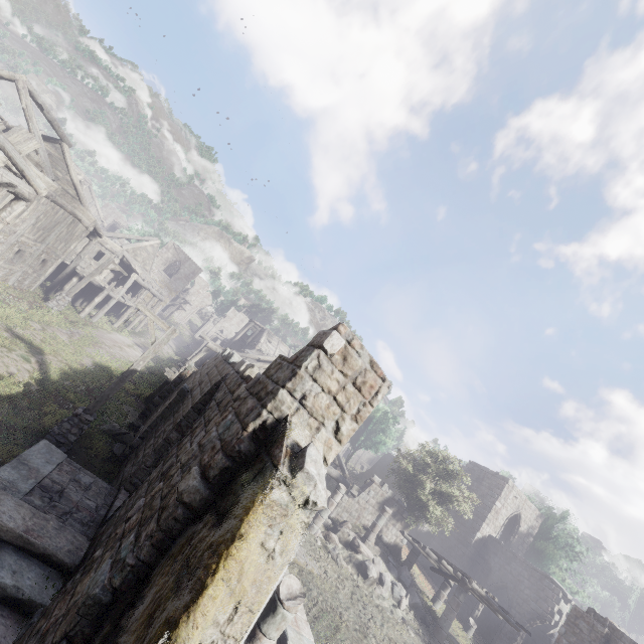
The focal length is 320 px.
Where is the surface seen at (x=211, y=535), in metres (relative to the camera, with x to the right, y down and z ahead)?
(-1.12, 2.17, 3.27)

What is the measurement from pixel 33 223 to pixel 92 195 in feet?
121

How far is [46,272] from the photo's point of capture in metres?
20.4

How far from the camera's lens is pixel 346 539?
57.4 feet

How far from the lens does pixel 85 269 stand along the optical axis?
81.3 feet

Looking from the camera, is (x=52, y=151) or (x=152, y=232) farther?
(x=152, y=232)

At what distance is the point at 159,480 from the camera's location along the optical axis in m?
6.43

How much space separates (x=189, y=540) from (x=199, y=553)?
428mm

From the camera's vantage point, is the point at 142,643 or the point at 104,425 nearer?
the point at 142,643

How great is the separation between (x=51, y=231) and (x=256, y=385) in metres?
20.4

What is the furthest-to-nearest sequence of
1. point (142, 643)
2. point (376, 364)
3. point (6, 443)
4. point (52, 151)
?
point (52, 151), point (6, 443), point (376, 364), point (142, 643)

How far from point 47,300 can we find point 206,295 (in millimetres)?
51756

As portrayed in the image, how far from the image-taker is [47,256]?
63.2ft

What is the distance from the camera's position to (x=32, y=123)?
16.2 m

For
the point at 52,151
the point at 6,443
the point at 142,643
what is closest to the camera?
the point at 142,643

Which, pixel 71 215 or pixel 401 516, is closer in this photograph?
pixel 71 215

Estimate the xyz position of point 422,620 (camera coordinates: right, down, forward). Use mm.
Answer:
(5077, 15129, 16328)

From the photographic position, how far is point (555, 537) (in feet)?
89.6

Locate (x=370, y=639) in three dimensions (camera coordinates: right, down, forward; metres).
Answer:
(1.86, 12.12, 12.29)

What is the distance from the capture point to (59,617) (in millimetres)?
3809

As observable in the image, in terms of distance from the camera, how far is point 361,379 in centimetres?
469

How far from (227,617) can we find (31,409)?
11.2 m

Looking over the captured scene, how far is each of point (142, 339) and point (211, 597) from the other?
36442mm
